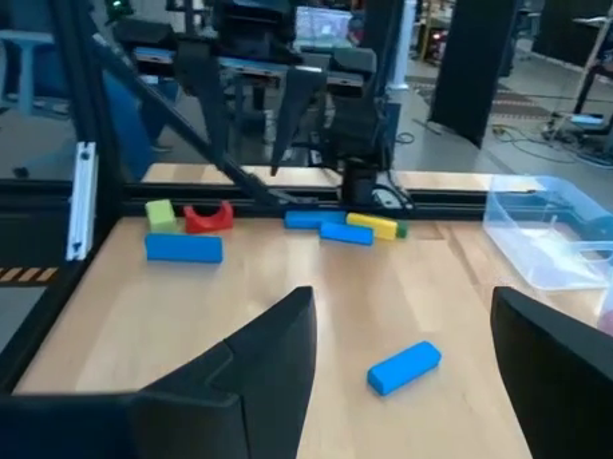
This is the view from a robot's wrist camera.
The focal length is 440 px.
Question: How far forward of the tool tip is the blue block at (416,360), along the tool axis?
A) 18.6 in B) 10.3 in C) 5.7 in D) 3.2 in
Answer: B

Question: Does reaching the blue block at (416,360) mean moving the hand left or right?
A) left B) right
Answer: B

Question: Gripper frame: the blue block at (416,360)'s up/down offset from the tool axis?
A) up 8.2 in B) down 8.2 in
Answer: B

